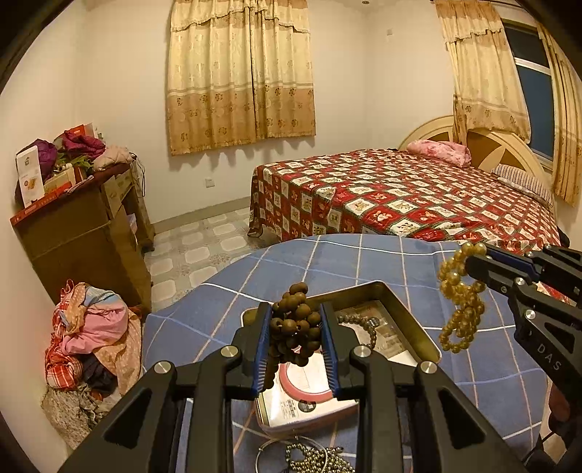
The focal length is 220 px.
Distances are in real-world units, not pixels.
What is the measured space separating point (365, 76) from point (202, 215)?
268.7cm

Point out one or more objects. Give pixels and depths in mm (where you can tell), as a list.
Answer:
- brown wooden bead strand (293, 329)
- tin (407, 313): 248 mm

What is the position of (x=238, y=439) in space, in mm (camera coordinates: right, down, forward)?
(-56, 191, 162)

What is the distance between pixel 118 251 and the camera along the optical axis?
2.685 feet

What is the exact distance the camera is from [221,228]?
1.954 meters

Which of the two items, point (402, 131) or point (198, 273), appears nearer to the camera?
point (198, 273)

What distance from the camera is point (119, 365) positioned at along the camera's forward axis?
65.1cm

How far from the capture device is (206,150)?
1.865m

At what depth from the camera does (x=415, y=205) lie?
63.1 cm

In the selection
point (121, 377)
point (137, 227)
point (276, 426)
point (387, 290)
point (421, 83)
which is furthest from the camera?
point (421, 83)

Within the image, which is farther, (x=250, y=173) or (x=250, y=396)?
(x=250, y=173)

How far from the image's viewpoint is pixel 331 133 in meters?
2.405

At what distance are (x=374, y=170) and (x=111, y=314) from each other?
153.3cm

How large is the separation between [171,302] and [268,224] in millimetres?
795

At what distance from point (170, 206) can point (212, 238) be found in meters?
0.640

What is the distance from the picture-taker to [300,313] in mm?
106

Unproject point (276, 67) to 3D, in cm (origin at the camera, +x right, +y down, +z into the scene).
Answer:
(-17.0, -181.4, 166.2)

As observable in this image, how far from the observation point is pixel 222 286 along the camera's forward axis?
0.361 m
